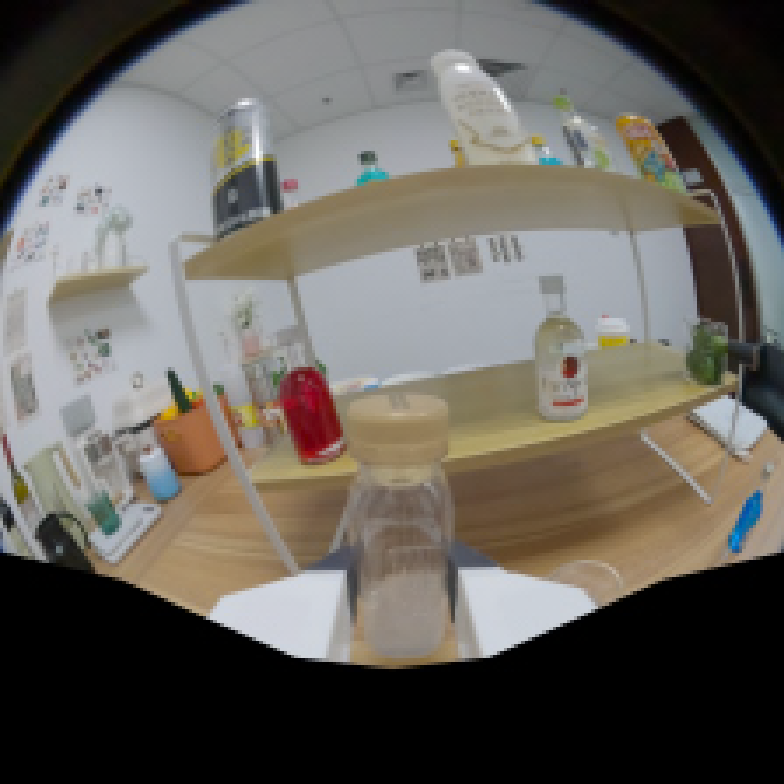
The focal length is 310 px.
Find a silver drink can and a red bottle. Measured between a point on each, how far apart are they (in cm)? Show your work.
Silver drink can: pixel (246, 190), depth ≈ 15.4 cm
Red bottle: pixel (306, 397), depth ≈ 20.3 cm
Difference in the image plane ≈ 14.5 cm
Depth difference = 20.3 - 15.4 = 4.9 cm
Straight-line distance = √(difference in the image plane² + depth difference²) = √(14.5² + 4.9²) = 15.3 cm
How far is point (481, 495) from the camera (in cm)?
37.7
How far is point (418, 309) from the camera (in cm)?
194.7
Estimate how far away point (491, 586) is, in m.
0.077
